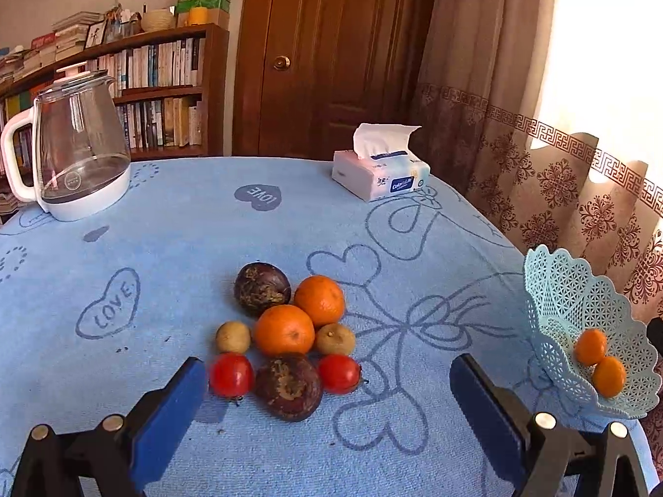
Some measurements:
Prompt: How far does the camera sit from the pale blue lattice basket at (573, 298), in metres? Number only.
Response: 0.275

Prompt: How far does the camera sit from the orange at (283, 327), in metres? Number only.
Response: 0.189

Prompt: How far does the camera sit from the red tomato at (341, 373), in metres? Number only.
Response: 0.178

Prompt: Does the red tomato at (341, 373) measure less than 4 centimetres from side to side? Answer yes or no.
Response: yes

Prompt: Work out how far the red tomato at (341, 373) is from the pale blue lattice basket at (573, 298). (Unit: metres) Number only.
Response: 0.306

